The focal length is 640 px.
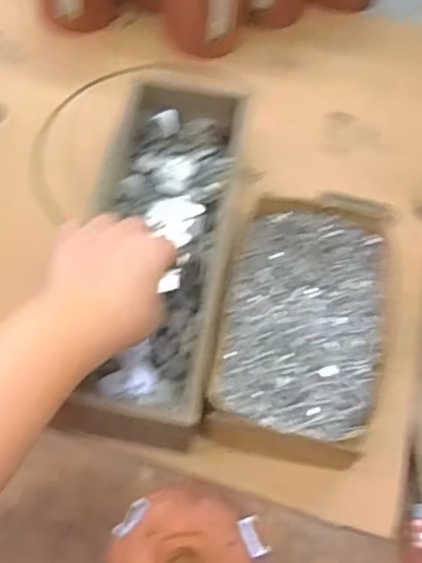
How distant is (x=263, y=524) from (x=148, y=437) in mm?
97

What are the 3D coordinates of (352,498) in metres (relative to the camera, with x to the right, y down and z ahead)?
(0.089, 0.138, 0.418)

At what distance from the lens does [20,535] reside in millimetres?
393

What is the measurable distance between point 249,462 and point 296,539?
0.177 ft

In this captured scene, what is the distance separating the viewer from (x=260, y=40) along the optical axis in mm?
639

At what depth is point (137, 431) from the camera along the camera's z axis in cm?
39.0

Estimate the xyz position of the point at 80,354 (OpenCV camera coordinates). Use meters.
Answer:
(-0.067, 0.037, 0.323)

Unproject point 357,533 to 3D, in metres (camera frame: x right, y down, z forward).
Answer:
(0.090, 0.157, 0.411)

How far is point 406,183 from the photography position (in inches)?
22.18

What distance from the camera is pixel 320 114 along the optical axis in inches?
23.35

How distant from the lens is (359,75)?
2.034ft

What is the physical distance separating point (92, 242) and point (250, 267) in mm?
140

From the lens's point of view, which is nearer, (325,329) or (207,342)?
(207,342)

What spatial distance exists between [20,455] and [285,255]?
0.827 feet

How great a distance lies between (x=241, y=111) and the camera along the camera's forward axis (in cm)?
50.4

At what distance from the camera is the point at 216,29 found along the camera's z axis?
59.8 cm

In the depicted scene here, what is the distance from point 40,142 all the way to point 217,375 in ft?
0.910

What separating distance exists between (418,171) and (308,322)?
20.7cm

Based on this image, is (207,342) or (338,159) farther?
(338,159)

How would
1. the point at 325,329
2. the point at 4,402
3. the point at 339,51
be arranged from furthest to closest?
1. the point at 339,51
2. the point at 325,329
3. the point at 4,402

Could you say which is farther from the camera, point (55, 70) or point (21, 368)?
point (55, 70)

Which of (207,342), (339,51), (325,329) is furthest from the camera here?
(339,51)

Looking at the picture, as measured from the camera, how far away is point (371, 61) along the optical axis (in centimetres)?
63.1
